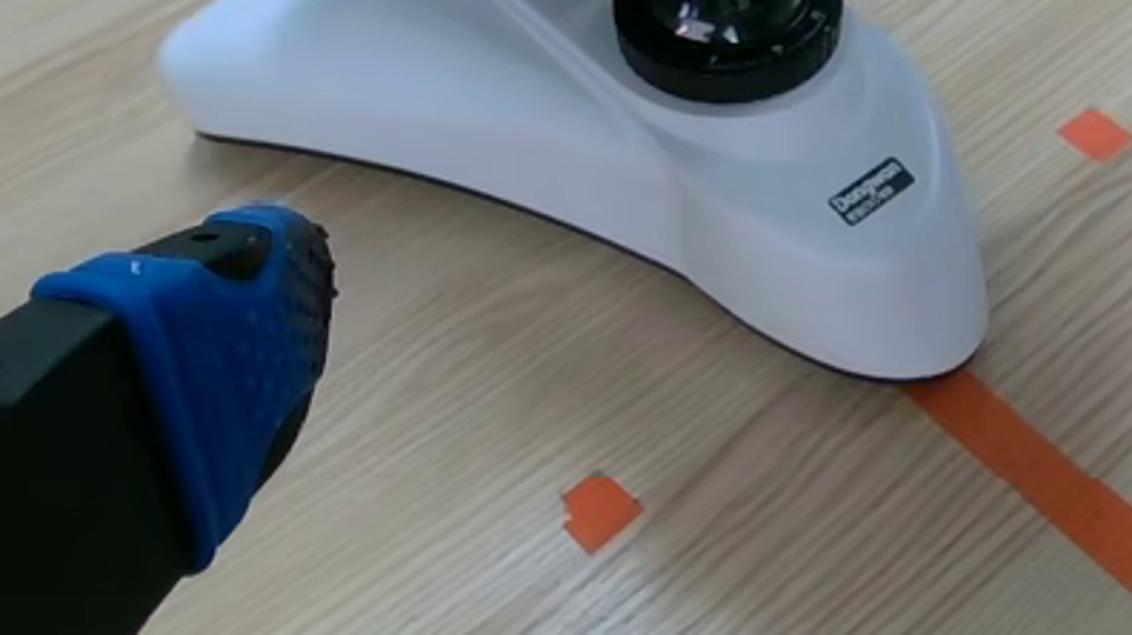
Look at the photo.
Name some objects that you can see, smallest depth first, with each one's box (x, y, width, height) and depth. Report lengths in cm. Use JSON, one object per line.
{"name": "orange tape", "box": [563, 475, 80, 80], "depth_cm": 31.6}
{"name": "orange tape", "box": [1061, 109, 71, 54], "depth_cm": 38.7}

